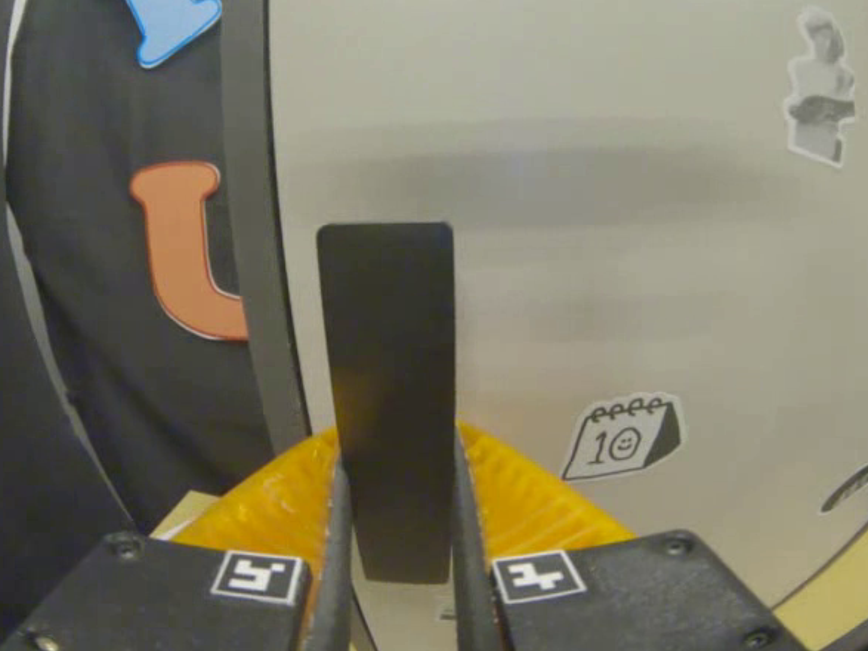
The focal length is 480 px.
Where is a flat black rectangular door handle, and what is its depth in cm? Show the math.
Location: (388, 400)
Edge pixels: (334, 405), (456, 403)
Apparent size = sqrt((456 - 334)^2 + (405 - 403)^2) = 122 px
Physical size: about 2.9 cm
Distance = focal length * physical size / apparent size = 480 * 2.9 / 122 = 11.4 cm
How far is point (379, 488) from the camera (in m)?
0.114
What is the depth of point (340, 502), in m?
0.098
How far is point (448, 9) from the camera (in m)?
0.116
